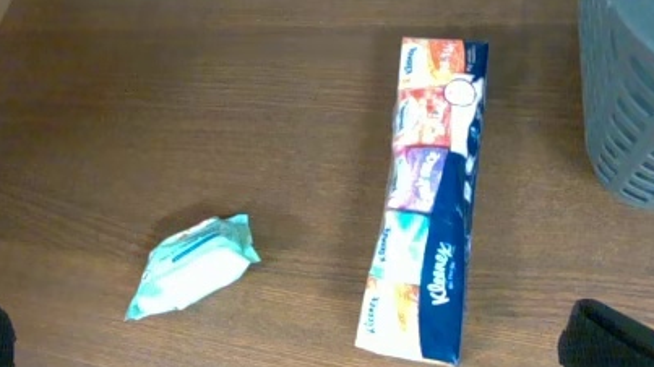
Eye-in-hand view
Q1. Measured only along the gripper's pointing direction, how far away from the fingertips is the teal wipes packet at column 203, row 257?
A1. About 11.5 inches along the axis.

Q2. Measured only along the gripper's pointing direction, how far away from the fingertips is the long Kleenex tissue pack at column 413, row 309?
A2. About 8.7 inches along the axis.

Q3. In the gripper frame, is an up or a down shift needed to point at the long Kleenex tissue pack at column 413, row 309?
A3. Shift down.

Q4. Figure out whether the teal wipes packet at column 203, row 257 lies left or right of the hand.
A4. Left for the teal wipes packet at column 203, row 257.

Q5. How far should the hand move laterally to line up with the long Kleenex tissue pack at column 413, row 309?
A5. 3.0 inches to the right.

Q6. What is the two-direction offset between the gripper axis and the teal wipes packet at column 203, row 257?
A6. Shift 3.5 inches to the left and 8.3 inches down.

